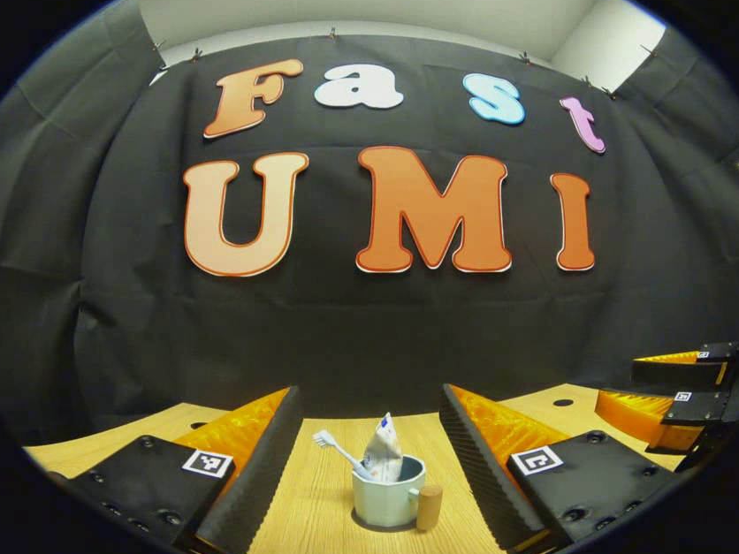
Operator: distance from camera to point (235, 448)?
(A) 7.2 cm (B) 4.2 cm
Robot: A
Operator: Which is the closer of the two, point (536, 443) or point (420, 326)?
(A) point (420, 326) (B) point (536, 443)
Robot: B
Operator: is point (484, 406) more distant from the lens than point (493, 262)
(A) No (B) Yes
Robot: A
Operator: Need depth of point (147, 234) from the camera.
(A) 35.8 cm (B) 75.0 cm (C) 108.6 cm (D) 51.8 cm
Robot: D
Operator: What's the depth of point (264, 379) in this frame?
(A) 26.1 cm (B) 57.1 cm (C) 11.9 cm
Robot: B
